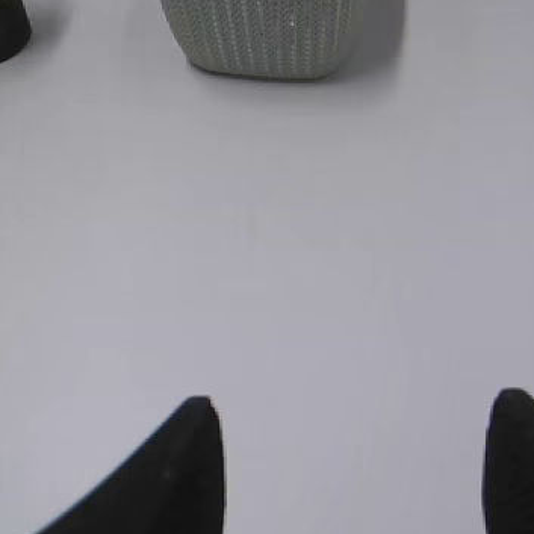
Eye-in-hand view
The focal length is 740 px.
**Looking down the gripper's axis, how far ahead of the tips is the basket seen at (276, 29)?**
about 421 millimetres

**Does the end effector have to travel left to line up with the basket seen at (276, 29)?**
yes

